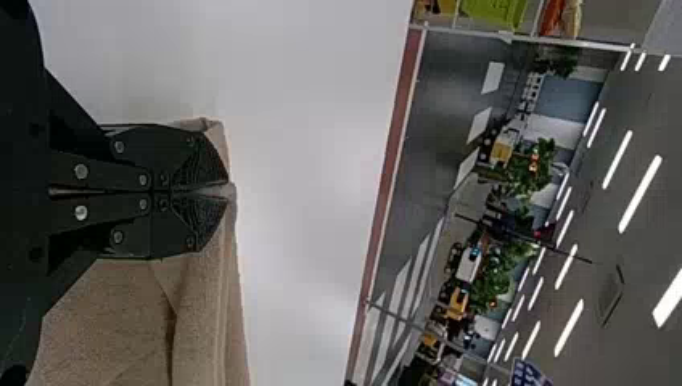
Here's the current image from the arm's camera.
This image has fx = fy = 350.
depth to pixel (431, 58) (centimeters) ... 329.1
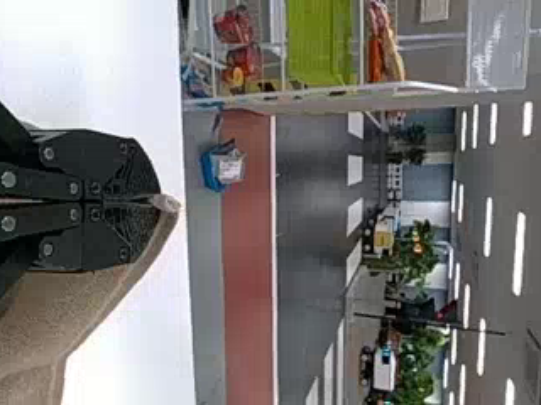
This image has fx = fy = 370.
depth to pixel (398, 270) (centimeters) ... 851.2
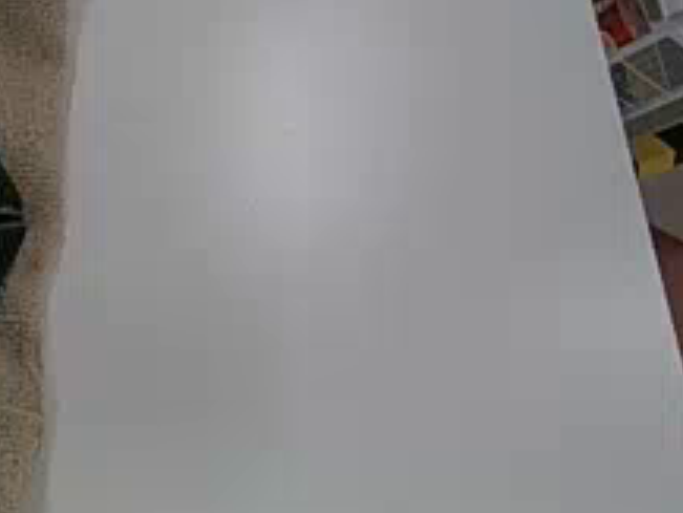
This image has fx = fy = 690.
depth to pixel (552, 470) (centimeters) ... 31.8
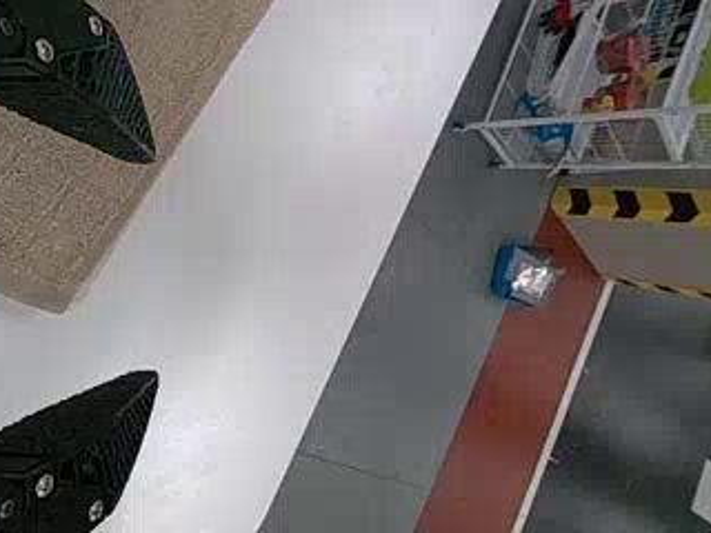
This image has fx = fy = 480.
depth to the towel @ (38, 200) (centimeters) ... 23.3
